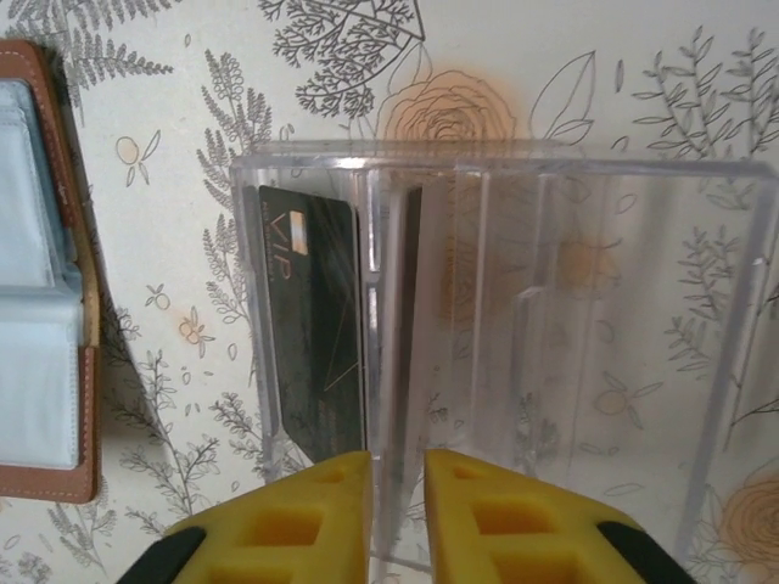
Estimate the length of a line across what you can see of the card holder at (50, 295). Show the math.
Actual size: about 14.8 cm
Edges: (49, 77), (49, 499)
Apparent size = 499 - 77 = 422 px
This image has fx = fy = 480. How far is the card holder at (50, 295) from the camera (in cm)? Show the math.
Distance = focal length * actual size / apparent size = 480 * 14.8 / 422 = 16.8 cm
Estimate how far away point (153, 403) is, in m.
0.185
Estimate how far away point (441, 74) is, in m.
0.133
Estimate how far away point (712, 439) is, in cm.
15.5
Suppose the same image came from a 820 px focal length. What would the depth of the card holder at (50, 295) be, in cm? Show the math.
Distance = focal length * actual size / apparent size = 820 * 14.8 / 422 = 28.8 cm
